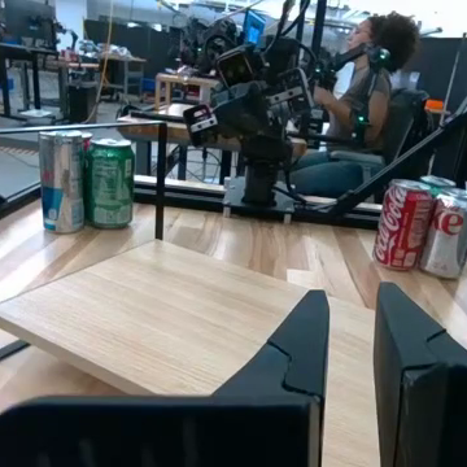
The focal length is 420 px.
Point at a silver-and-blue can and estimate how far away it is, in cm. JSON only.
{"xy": [60, 148], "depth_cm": 54.4}
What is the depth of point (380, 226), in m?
0.631
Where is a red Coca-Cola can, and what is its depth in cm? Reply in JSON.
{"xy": [409, 200], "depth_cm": 58.4}
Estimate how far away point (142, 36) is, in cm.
484.2
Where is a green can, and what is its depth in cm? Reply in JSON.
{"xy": [109, 174], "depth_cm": 59.0}
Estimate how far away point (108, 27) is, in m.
4.714
